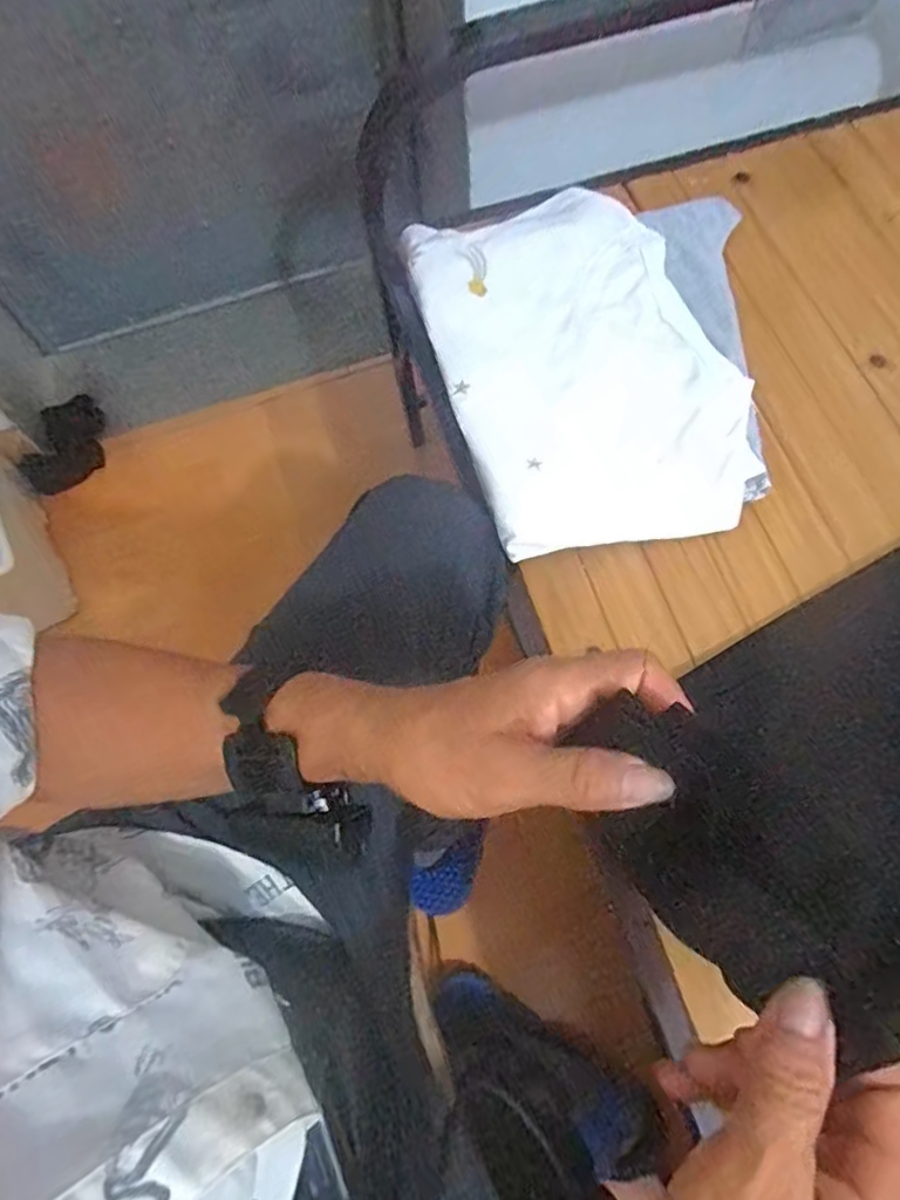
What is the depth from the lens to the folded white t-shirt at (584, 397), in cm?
59.4
